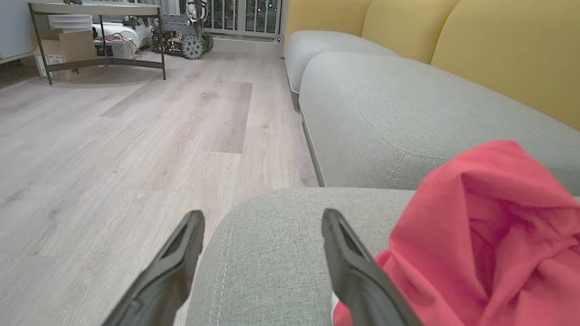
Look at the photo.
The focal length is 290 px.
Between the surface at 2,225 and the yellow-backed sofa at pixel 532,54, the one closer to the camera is the surface at 2,225.
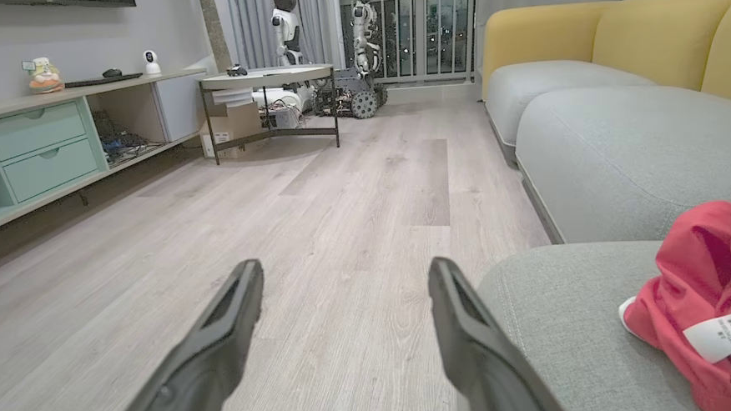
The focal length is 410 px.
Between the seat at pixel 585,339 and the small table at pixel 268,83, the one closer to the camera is the seat.
